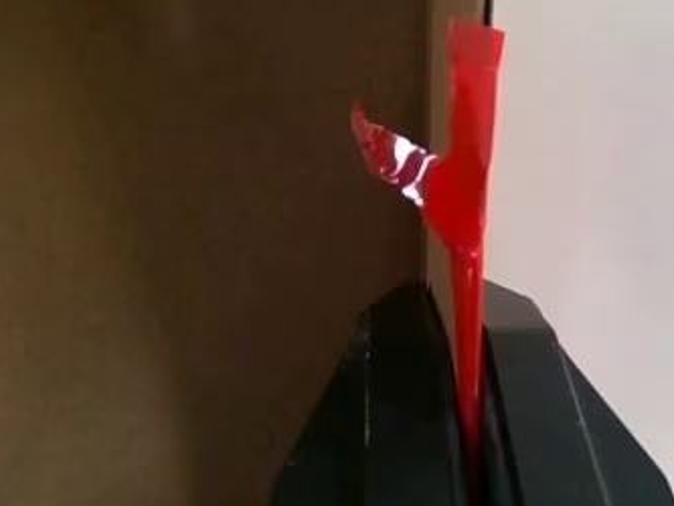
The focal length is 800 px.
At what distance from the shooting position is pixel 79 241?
0.118m

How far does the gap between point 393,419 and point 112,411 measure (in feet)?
0.211

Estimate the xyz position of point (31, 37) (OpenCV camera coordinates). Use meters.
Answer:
(-0.046, -0.032, 0.121)

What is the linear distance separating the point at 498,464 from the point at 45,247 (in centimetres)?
8.0

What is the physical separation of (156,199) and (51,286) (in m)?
0.019

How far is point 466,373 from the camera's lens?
6.7 cm

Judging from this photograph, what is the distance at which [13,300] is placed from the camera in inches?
4.62

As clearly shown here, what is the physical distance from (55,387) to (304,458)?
65mm

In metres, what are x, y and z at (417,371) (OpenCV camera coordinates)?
(0.007, 0.010, 0.068)

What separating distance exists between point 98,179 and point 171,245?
0.015 metres

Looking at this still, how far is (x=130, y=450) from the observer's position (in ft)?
0.378

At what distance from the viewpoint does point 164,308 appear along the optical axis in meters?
0.117

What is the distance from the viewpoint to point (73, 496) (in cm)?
11.5

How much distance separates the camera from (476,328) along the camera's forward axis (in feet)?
0.222

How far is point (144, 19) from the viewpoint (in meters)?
0.122

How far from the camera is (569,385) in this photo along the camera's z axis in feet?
0.218

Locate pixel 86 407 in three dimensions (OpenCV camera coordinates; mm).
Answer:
(-36, 22, 116)
